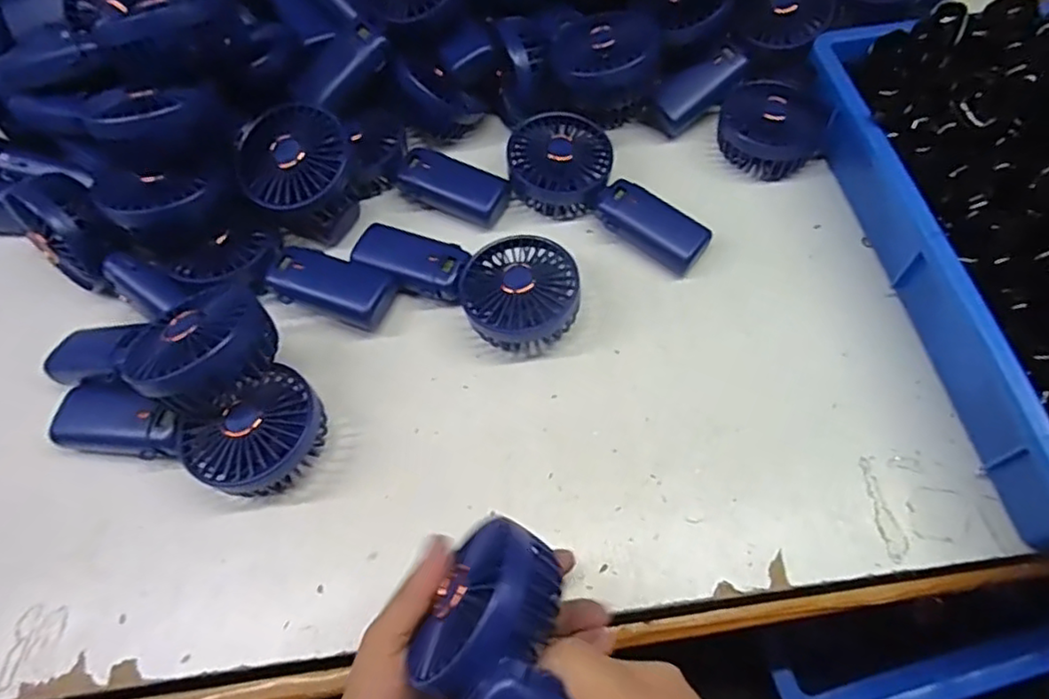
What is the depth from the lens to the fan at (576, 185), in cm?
53.3
